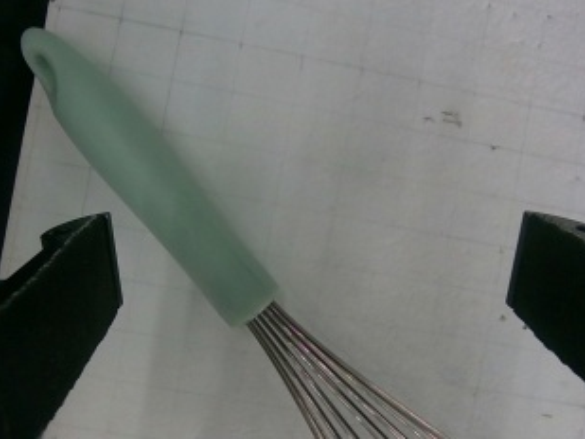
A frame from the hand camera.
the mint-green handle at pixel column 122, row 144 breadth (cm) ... 2.4
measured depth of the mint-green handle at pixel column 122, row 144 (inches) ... 5.7
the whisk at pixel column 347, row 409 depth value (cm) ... 15.9
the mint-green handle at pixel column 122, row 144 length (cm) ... 12.6
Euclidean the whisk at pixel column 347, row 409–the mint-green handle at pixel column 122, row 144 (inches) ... 5.1
